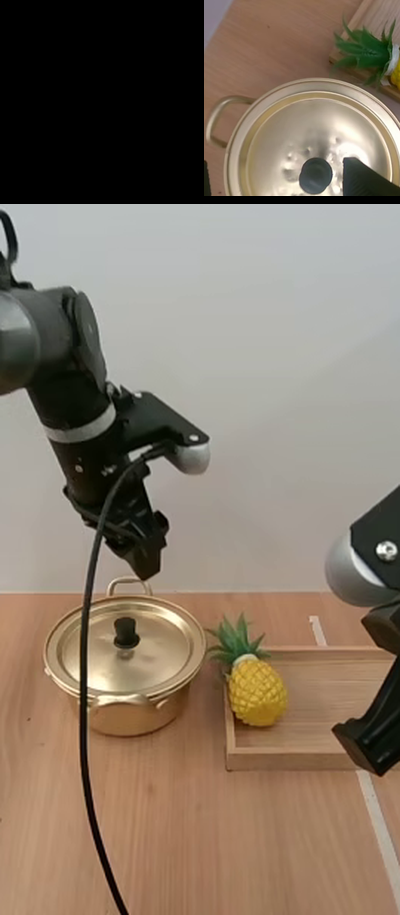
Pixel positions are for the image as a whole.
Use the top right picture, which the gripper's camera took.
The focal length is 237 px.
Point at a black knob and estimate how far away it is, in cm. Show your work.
Pixel: (316, 176)
Edges: (310, 194), (321, 158)
Span in the image = √((321 − 310)² + (194 − 158)²) = 38 px
Actual span ≈ 3.1 cm
Distance = focal length × actual span / span in the image = 237 × 3.1 / 38 = 19.3 cm
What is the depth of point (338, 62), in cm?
22.2
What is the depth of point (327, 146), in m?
0.21
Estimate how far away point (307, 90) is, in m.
0.21
